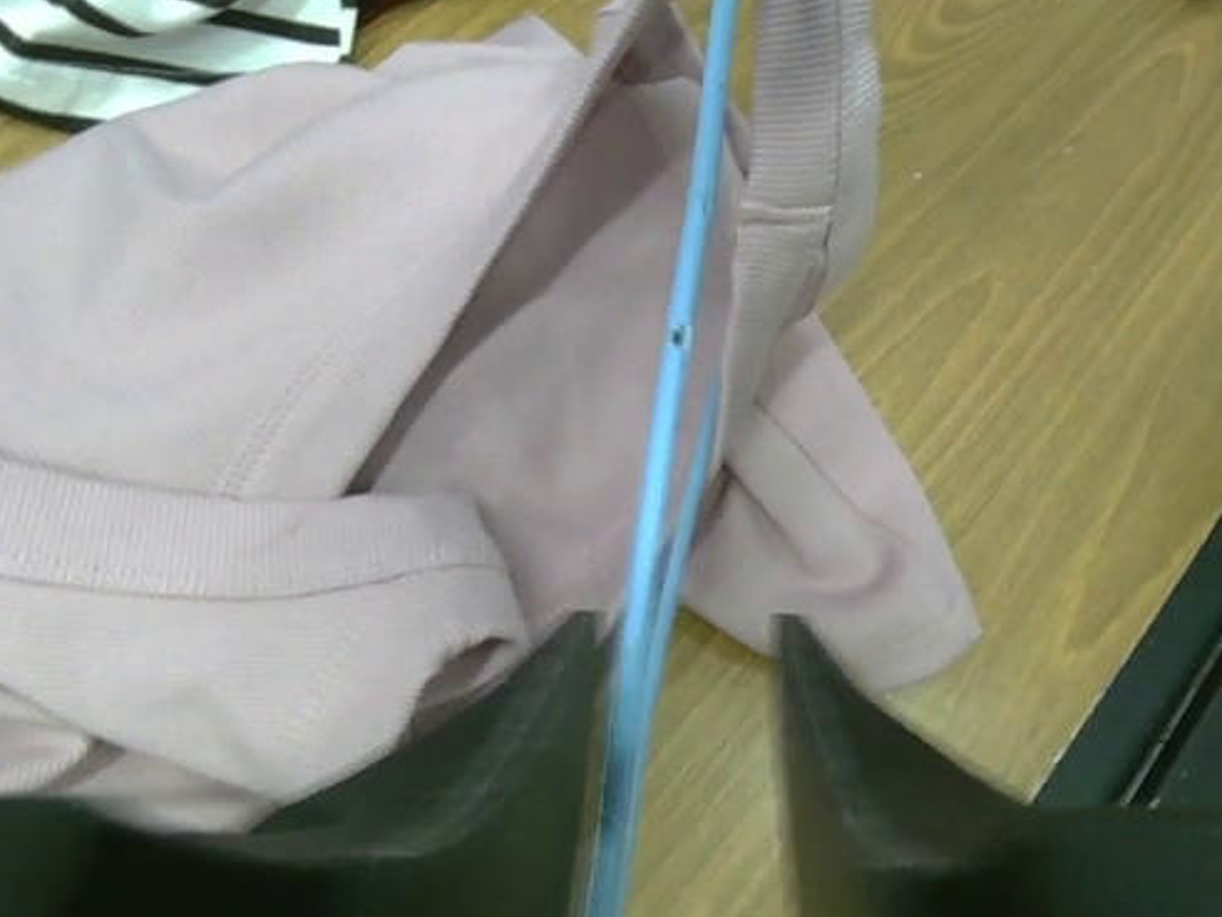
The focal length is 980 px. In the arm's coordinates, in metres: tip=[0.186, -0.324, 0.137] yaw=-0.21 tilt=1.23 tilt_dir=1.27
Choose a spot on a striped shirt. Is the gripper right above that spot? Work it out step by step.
Striped shirt: at (80, 18)
Where the gripper would land: (599, 735)
Error right in the image: about -0.148 m
Error up in the image: about 0.178 m
Image right, in the arm's axes = (cos(yaw), sin(yaw)) = (cos(-0.21), sin(-0.21)) = (0.978, -0.208)
Image up, in the arm's axes = (-sin(yaw), cos(yaw)) = (0.208, 0.978)
Move = error right * image right + error up * image up = -0.148 * (0.978, -0.208) + 0.178 * (0.208, 0.978) = (-0.108, 0.205) m
New position = tip + move = (0.186, -0.324) + (-0.108, 0.205) = (0.078, -0.119) m
Distance to move = sqrt((-0.108)^2 + 0.205^2) = 0.232 m
Lined up (within 0.02 m)? 0.232 >= 0.02, so no
